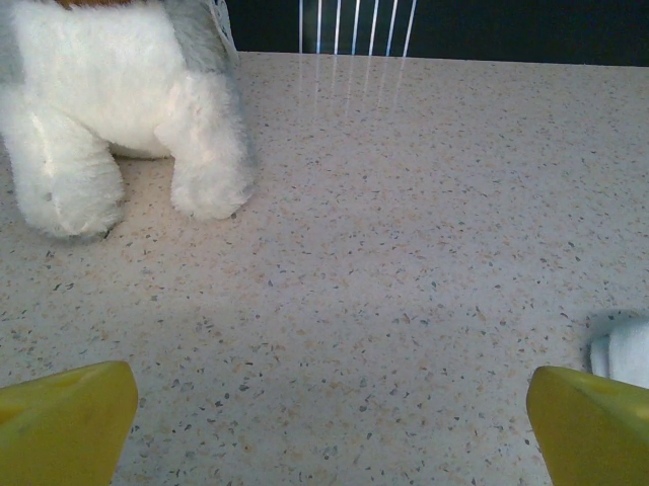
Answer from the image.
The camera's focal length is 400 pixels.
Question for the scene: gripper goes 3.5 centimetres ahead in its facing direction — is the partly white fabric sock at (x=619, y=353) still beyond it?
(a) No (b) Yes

b

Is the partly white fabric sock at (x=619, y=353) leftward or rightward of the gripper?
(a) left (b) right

b

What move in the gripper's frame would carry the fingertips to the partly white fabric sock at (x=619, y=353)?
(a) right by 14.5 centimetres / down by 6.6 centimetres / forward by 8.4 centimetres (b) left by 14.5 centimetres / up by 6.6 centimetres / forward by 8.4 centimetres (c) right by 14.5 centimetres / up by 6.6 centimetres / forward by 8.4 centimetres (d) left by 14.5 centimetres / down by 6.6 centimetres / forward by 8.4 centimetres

a

